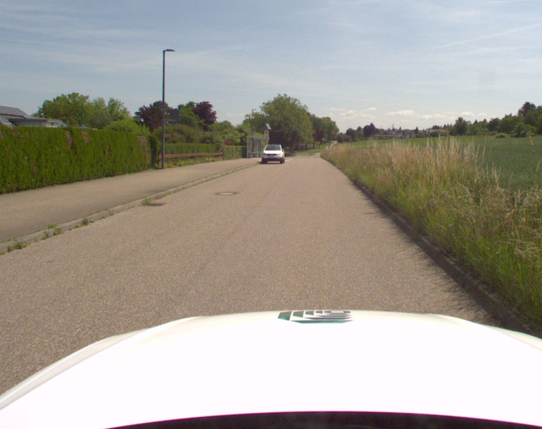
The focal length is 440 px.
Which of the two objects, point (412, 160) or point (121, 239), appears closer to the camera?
point (121, 239)

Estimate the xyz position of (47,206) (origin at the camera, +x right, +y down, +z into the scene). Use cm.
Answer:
(-497, -24, 1054)

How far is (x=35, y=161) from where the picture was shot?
13.3m

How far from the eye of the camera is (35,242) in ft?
24.9

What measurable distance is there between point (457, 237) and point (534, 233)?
186 cm

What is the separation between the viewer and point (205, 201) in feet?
40.9

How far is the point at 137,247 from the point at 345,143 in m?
27.2

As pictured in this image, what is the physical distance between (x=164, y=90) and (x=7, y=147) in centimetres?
1180

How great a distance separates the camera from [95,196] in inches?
493

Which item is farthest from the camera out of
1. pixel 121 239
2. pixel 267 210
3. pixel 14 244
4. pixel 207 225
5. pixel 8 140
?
pixel 8 140

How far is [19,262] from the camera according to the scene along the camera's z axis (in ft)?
21.1

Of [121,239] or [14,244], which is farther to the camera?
[121,239]

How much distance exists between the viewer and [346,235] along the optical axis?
24.5ft

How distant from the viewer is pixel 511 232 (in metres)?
4.07

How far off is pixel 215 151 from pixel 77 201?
86.4 ft

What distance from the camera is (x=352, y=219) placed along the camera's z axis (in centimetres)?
893

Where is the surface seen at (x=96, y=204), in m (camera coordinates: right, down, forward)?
(-4.09, -0.29, 11.03)

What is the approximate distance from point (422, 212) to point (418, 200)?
537 mm

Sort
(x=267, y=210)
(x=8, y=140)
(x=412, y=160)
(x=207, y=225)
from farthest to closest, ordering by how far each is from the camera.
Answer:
(x=8, y=140), (x=267, y=210), (x=412, y=160), (x=207, y=225)

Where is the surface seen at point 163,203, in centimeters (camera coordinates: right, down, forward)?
(-284, -36, 1233)

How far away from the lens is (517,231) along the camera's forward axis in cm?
363

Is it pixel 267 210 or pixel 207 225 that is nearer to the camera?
pixel 207 225

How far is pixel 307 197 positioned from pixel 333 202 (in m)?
1.47
